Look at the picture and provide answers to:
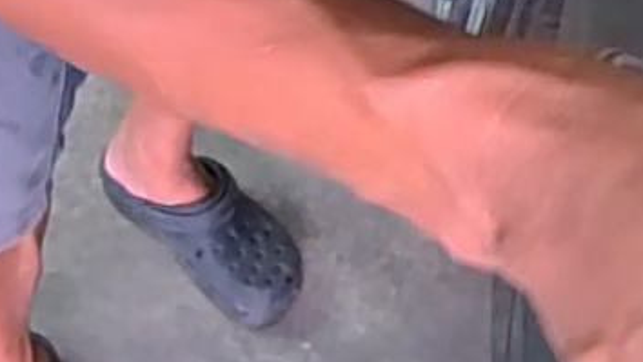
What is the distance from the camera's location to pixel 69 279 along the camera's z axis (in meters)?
1.116

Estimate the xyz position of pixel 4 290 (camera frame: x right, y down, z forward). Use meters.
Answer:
(-0.238, 0.082, 0.796)

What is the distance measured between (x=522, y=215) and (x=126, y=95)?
992 millimetres

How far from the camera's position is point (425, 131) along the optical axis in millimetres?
267

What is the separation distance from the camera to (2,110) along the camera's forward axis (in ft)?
1.970

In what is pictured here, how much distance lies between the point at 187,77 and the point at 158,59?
0.034ft

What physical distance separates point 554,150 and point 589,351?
46 millimetres

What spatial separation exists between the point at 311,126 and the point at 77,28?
7.9 cm

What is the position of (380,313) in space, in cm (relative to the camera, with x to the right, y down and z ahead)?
(6.1, 14.0, 115.4)

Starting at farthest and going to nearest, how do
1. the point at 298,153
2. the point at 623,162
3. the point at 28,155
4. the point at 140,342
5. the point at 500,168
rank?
1. the point at 140,342
2. the point at 28,155
3. the point at 298,153
4. the point at 500,168
5. the point at 623,162

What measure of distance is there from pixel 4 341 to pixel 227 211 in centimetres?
32.3

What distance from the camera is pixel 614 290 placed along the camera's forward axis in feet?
0.727

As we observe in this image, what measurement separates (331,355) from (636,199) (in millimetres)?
911

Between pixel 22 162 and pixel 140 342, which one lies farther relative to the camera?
pixel 140 342

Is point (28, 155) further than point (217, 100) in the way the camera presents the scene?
Yes

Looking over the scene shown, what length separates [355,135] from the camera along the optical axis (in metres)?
0.280

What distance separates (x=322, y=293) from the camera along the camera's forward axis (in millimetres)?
1160

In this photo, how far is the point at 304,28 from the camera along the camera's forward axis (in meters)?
0.283

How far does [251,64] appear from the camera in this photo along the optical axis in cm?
28.9

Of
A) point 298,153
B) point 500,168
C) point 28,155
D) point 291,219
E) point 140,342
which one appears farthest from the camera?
point 291,219

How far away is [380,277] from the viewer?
46.49 inches

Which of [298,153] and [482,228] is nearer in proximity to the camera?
[482,228]

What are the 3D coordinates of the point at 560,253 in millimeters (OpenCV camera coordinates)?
(51, 16, 241)
